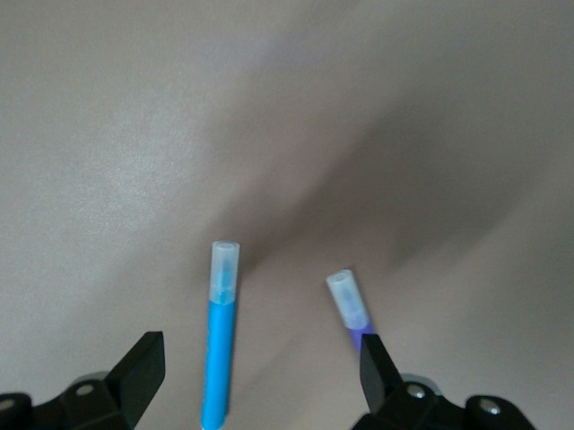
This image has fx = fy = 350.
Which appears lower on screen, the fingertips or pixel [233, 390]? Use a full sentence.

Pixel [233, 390] is lower in the picture.

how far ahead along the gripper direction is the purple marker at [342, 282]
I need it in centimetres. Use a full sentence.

The purple marker at [342, 282] lies ahead of the gripper tips, along the gripper axis, by 5.1 centimetres.

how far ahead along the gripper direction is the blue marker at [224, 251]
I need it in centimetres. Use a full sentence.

The blue marker at [224, 251] lies ahead of the gripper tips, along the gripper axis, by 4.7 centimetres.

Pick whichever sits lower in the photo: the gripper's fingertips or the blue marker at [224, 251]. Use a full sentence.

In the photo, the gripper's fingertips appear lower than the blue marker at [224, 251].

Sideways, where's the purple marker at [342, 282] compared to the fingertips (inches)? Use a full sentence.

I need to move sideways to line up with the purple marker at [342, 282], and the move is 1.7 inches right.

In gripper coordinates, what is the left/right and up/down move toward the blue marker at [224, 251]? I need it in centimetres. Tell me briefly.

Move 2.7 centimetres left and 3.4 centimetres up.

